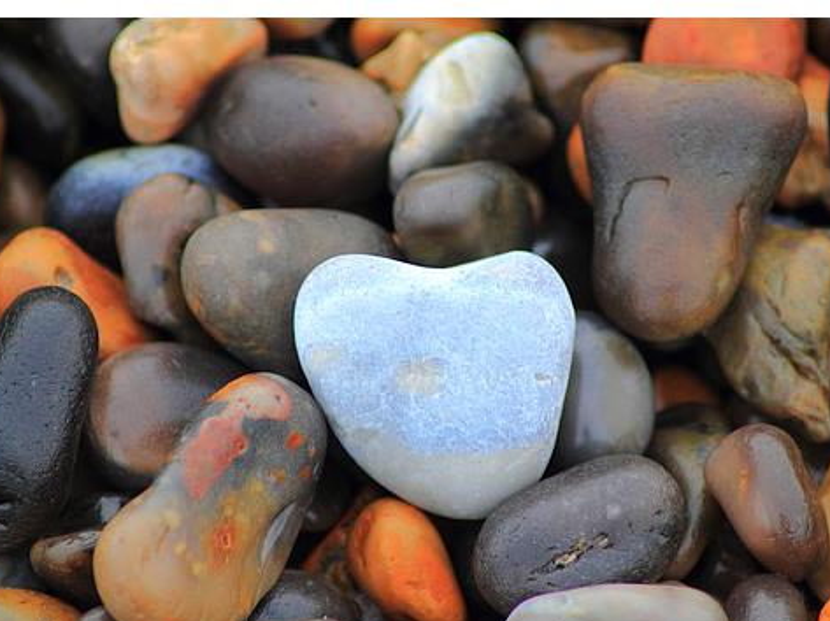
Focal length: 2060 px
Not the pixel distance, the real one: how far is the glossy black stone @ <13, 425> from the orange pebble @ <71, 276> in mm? 31 millimeters
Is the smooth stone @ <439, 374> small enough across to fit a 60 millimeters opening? yes
